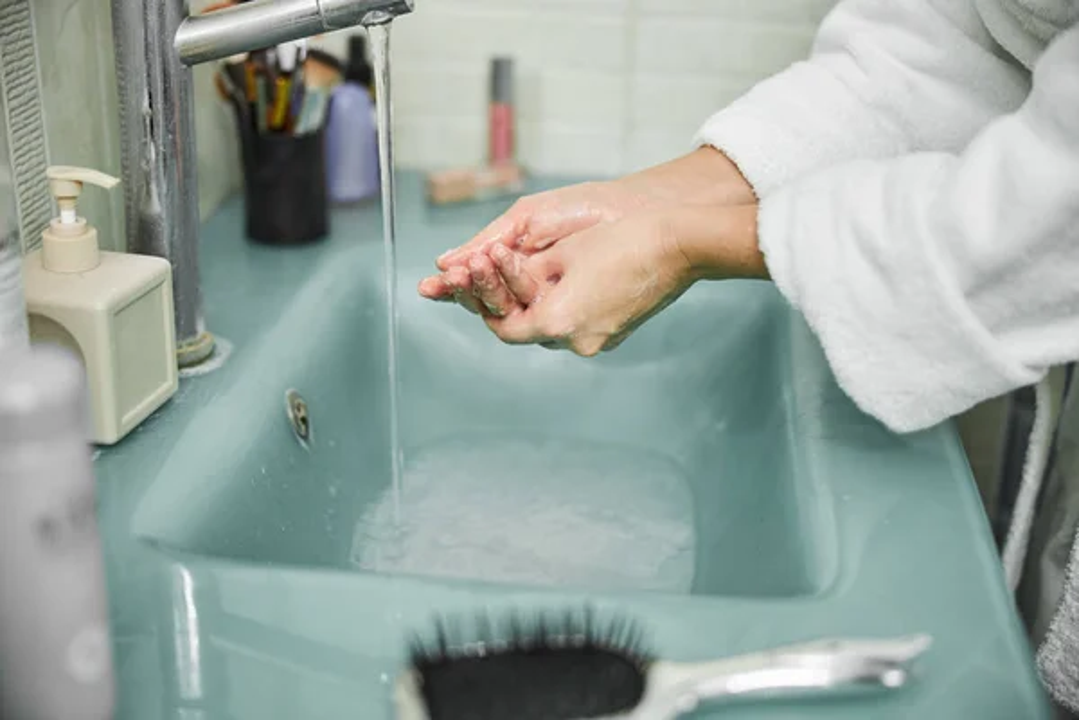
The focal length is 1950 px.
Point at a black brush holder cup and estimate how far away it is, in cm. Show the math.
Location: (286, 189)
Endpoints: (285, 135), (288, 243)
Span in pixels = sqrt((288 - 285)^2 + (243 - 135)^2) = 108 px
Physical span ≈ 8.2 cm
Depth = focal length * physical span / span in pixels = 1950 * 8.2 / 108 = 148.1 cm
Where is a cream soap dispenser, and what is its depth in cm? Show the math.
Location: (103, 312)
Endpoints: (49, 168), (142, 420)
Span in pixels = sqrt((142 - 49)^2 + (420 - 168)^2) = 269 px
Physical span ≈ 15.8 cm
Depth = focal length * physical span / span in pixels = 1950 * 15.8 / 269 = 114.5 cm
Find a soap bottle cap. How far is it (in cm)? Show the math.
Location: (69, 225)
Endpoints: (67, 270), (76, 168)
Span in pixels = sqrt((76 - 67)^2 + (270 - 168)^2) = 102 px
Physical span ≈ 6.0 cm
Depth = focal length * physical span / span in pixels = 1950 * 6.0 / 102 = 114.7 cm
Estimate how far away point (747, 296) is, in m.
1.46
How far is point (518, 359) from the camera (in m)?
1.48
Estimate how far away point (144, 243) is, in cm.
121.6
